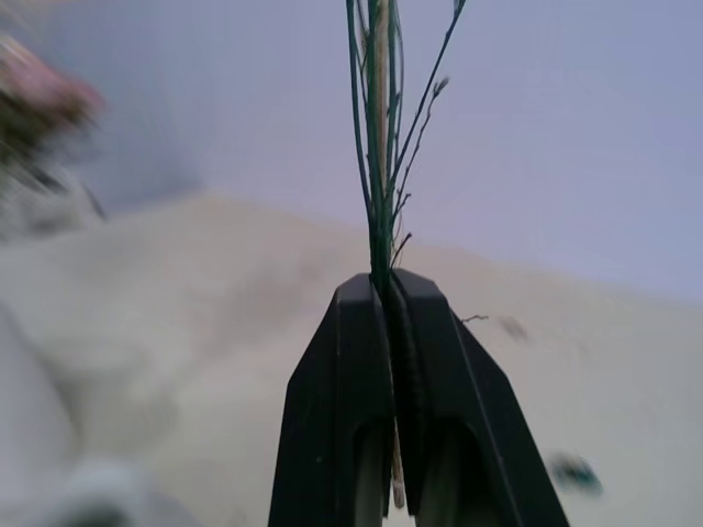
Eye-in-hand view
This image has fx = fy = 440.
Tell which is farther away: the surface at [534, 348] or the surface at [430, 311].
the surface at [534, 348]

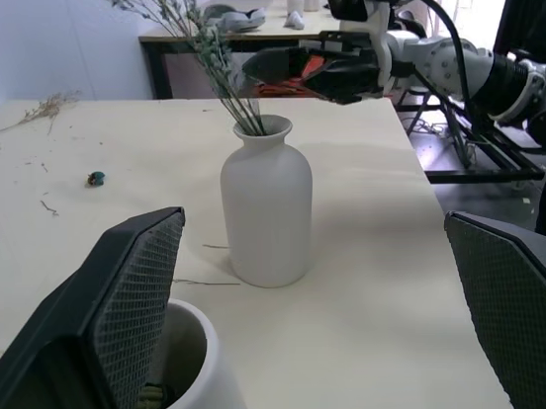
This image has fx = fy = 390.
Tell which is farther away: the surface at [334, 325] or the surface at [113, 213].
the surface at [113, 213]

